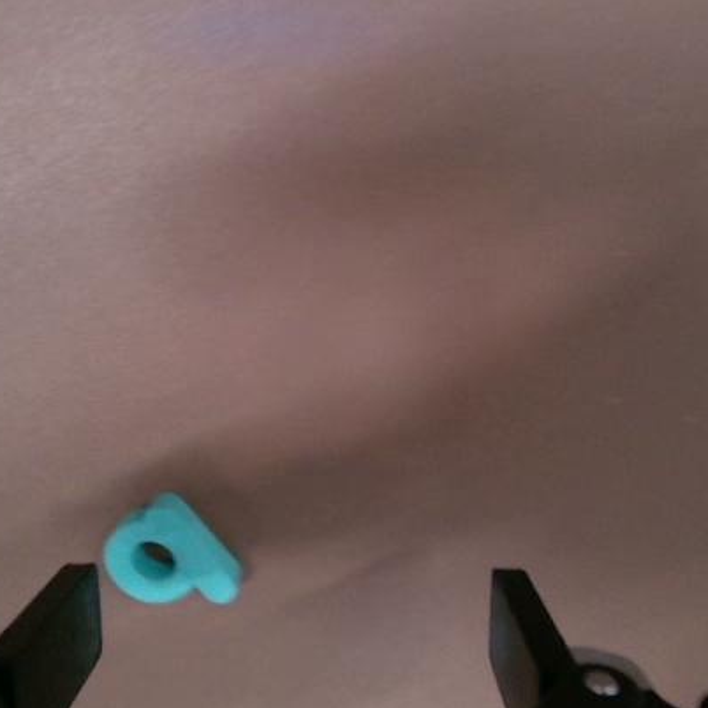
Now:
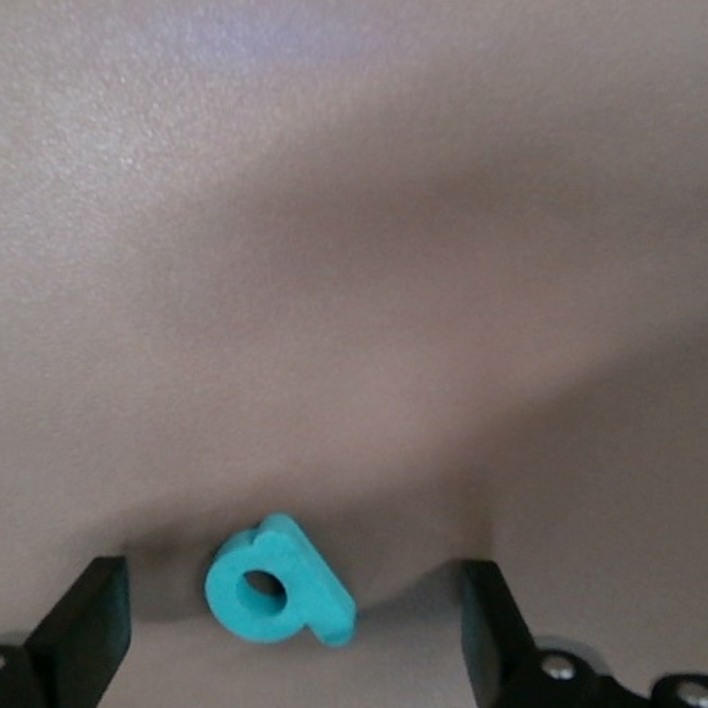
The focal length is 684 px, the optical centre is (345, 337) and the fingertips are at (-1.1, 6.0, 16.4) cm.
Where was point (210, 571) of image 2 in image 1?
[106, 544]
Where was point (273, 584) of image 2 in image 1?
[163, 552]
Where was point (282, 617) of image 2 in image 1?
[173, 580]
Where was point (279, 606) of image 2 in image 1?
[170, 571]
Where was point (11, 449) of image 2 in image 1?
out of view
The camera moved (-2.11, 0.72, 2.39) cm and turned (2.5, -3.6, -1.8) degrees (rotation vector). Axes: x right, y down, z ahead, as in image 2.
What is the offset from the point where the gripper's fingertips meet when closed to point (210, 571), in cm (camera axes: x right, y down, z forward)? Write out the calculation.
In image 1: (106, 544)
Lens distortion: small
Corrected for the turn = (106, 544) rotated by (-2.5, 3.6, 1.8) degrees = (144, 566)
Shift in x = 144 - 210 = -66 px
Pixels from centre = 144 - 345 = -201 px
Depth = (focal length · move right - pixels from centre · move ahead) / shift = (684 · (-2.11) - (-201) · 2.39) / (-66) = (-1443.24 - (-480.39)) / (-66) = -962.85 / (-66) = 14.6 cm
Right of the camera = (x - centre x) · depth / focal length = (210 - 345) · 14.6 / 684 = -2.9 cm
Down from the camera = (y - centre y) · depth / focal length = (571 - 337) · 14.6 / 684 = 5.0 cm
From the fingertips = (right, down, depth) - fingertips = (-2.9, 5.0, 14.6) - (-1.1, 6.0, 16.4) = (-1.8, -1.0, -1.8) cm
Would closing now pinch that exact spot? maybe
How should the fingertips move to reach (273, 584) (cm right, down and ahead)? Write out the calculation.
In image 1: (163, 552)
Lens distortion: small
Corrected for the turn = (163, 552) rotated by (-2.5, 3.6, 1.8) degrees = (199, 577)
Shift in x = 199 - 273 = -74 px
Pixels from centre = 199 - 345 = -146 px
Depth = (focal length · move right - pixels from centre · move ahead) / shift = (684 · (-2.11) - (-146) · 2.39) / (-74) = (-1443.24 - (-348.94)) / (-74) = -1094.3 / (-74) = 14.8 cm
Right of the camera = (x - centre x) · depth / focal length = (273 - 345) · 14.8 / 684 = -1.6 cm
Down from the camera = (y - centre y) · depth / focal length = (584 - 337) · 14.8 / 684 = 5.3 cm
From the fingertips = (right, down, depth) - fingertips = (-1.6, 5.3, 14.8) - (-1.1, 6.0, 16.4) = (-0.5, -0.7, -1.6) cm
Would closing now pinch that exact spot? yes
